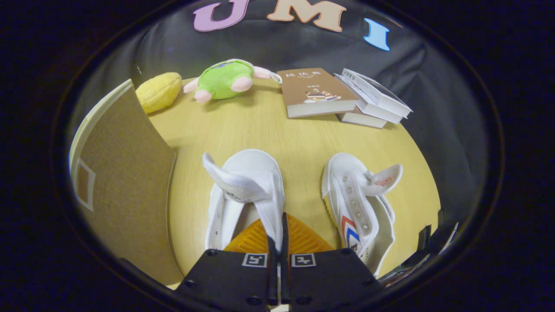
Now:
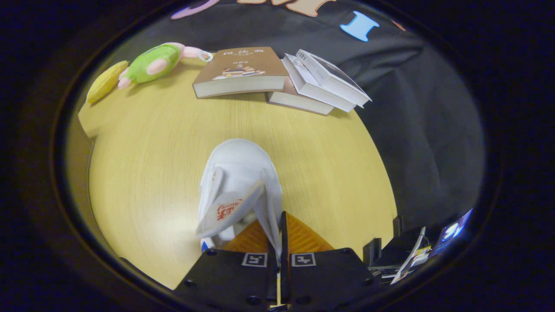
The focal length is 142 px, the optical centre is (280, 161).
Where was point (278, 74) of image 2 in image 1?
[351, 98]
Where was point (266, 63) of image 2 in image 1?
[333, 86]
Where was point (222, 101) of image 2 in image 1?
[308, 121]
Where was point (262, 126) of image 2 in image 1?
[346, 141]
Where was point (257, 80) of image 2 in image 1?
[337, 104]
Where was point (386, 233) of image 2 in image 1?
[434, 223]
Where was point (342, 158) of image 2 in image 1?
[400, 163]
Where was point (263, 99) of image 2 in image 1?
[336, 119]
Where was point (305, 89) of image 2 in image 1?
[367, 109]
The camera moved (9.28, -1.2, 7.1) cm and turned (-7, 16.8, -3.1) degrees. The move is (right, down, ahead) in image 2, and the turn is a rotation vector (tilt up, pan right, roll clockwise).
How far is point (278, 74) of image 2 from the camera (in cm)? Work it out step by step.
Same point in image 1: (351, 98)
Lens distortion: too large to triangulate
Estimated depth ≈ 20.7 cm
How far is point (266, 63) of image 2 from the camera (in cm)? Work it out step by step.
Same point in image 1: (333, 86)
Lens distortion: too large to triangulate
Estimated depth ≈ 23.0 cm
